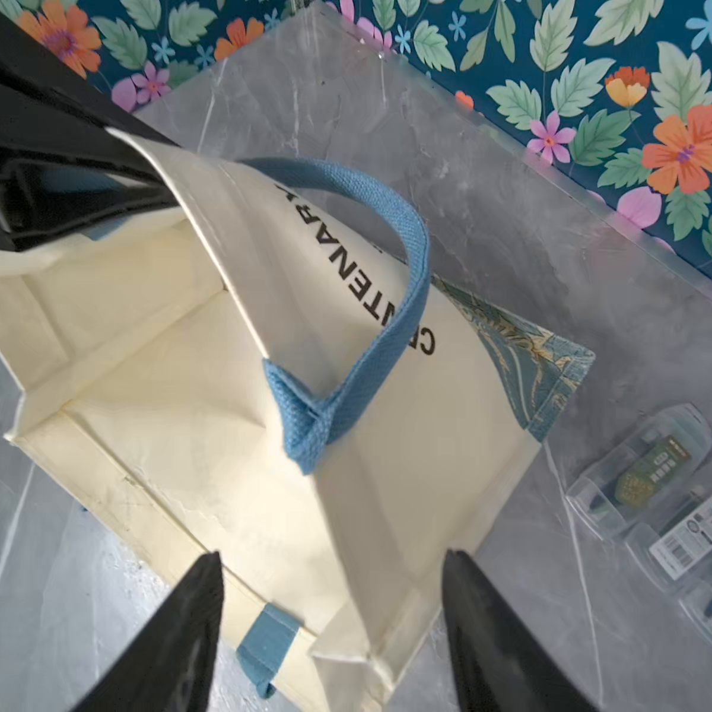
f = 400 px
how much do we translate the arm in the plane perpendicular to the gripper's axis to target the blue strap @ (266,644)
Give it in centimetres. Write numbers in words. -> left four centimetres, down nineteen centimetres
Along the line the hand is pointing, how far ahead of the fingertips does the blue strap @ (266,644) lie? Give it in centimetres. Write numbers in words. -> nine centimetres
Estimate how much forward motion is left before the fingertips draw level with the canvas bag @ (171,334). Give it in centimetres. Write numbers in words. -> twenty-four centimetres
